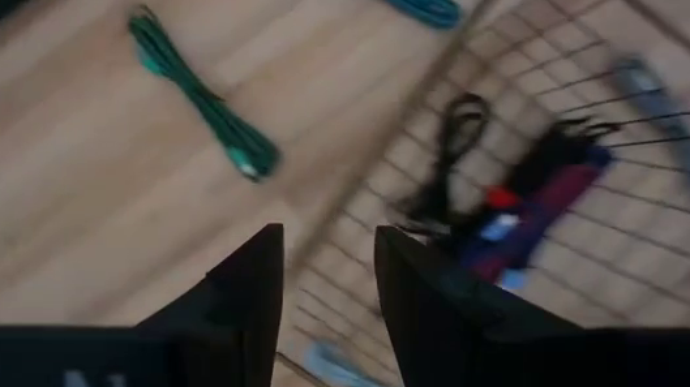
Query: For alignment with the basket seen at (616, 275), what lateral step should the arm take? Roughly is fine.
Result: Right by 27 cm.
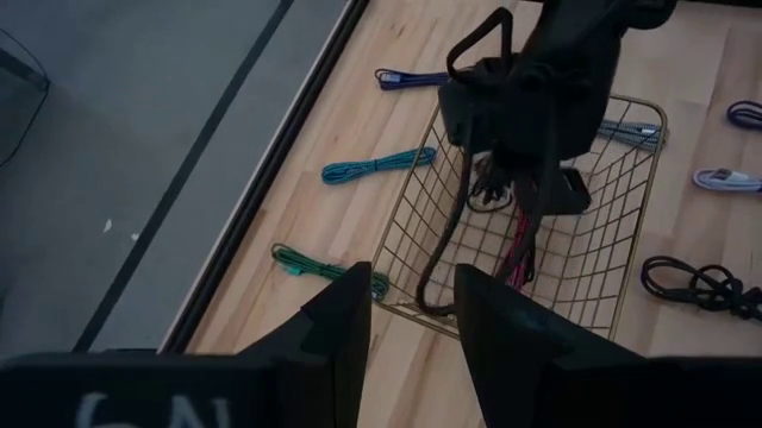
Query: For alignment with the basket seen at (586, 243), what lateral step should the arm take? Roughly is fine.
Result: Right by 23 cm.
